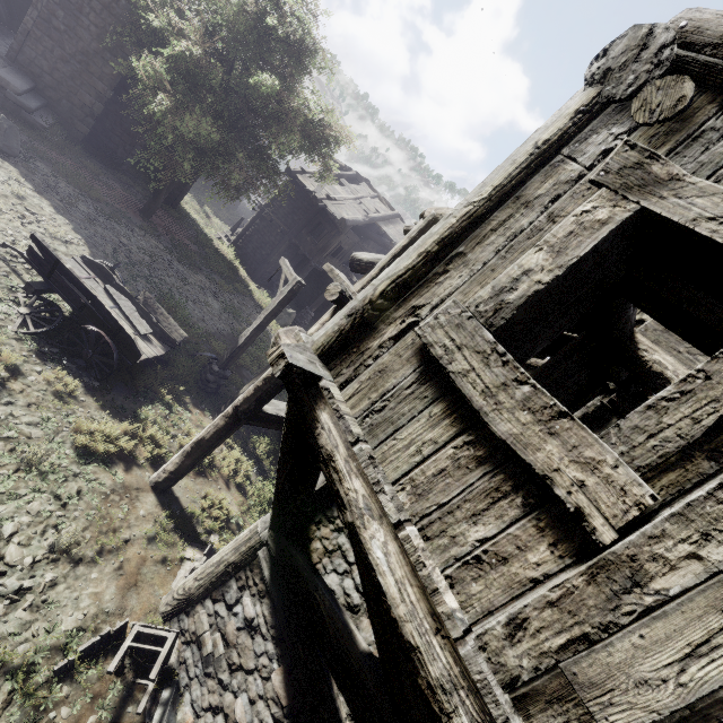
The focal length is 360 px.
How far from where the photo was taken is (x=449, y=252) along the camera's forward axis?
7.51 ft

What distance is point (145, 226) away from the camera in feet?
52.0

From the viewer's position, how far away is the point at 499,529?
5.49 ft

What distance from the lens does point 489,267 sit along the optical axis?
2.13 m

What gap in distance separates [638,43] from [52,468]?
26.8ft

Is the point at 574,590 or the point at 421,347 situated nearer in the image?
the point at 574,590

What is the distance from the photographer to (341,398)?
7.76 ft

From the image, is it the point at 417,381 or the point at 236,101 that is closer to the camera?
the point at 417,381

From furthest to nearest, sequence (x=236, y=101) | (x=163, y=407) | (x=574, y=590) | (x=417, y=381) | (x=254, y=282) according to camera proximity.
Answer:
(x=254, y=282) → (x=236, y=101) → (x=163, y=407) → (x=417, y=381) → (x=574, y=590)

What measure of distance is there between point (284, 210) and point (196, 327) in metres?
12.8

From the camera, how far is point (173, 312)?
496 inches

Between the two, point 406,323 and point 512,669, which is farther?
point 406,323

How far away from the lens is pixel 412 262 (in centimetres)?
235

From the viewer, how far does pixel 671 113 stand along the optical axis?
1831mm

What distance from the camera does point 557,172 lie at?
2086mm

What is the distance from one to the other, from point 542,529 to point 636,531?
1.11ft

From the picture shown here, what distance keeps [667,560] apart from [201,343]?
1295 centimetres

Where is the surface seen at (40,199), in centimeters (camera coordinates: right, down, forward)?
(-998, -503, 1123)

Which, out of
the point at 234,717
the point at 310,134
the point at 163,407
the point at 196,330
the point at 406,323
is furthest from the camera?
the point at 310,134

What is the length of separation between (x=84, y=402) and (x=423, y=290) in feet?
25.2

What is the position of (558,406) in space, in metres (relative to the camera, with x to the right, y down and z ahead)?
(0.90, 0.20, 1.66)

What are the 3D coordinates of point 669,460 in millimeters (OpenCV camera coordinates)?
(1242, 399, 1458)

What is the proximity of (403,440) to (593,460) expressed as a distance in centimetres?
92
